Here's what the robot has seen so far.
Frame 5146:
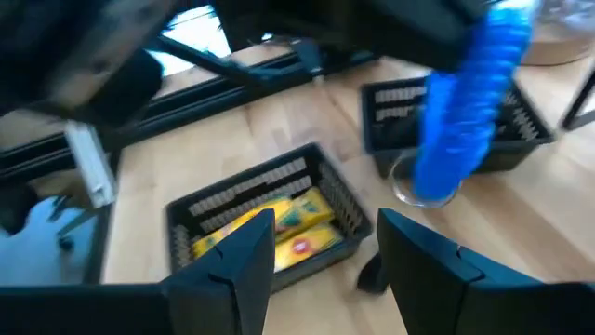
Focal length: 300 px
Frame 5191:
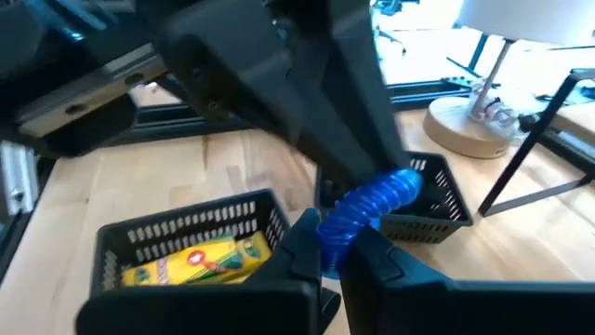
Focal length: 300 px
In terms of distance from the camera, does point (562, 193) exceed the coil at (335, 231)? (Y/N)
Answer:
Y
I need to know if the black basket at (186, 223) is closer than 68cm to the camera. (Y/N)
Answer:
Y
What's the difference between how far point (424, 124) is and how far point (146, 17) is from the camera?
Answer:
43.4cm
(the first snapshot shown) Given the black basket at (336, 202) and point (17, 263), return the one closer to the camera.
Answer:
The black basket at (336, 202)
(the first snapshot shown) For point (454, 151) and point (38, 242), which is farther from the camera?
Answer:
Point (38, 242)
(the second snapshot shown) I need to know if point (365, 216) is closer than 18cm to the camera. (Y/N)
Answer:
Y
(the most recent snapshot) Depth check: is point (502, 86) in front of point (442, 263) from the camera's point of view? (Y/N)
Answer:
N
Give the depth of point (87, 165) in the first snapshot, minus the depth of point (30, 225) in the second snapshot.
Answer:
5.4cm
